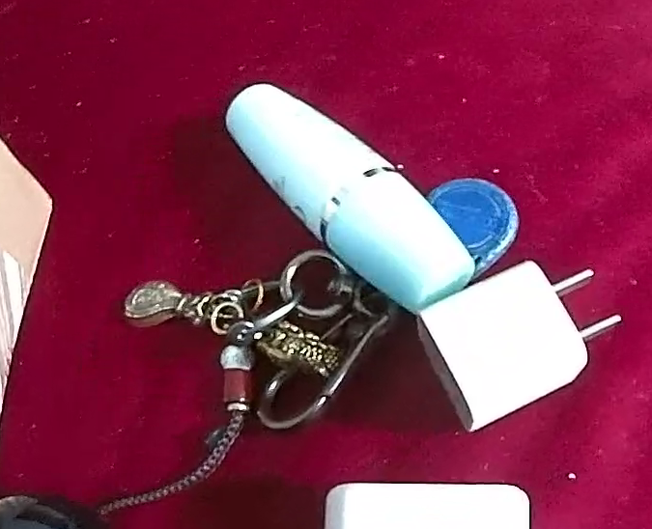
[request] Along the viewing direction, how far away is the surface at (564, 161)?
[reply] about 16.4 cm
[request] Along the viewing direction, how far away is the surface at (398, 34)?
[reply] about 19.9 cm
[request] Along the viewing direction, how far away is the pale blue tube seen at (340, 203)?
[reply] about 14.3 cm
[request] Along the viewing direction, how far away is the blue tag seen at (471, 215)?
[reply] about 15.5 cm
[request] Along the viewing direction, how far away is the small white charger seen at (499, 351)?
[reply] about 11.8 cm
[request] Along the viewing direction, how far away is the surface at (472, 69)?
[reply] about 18.6 cm
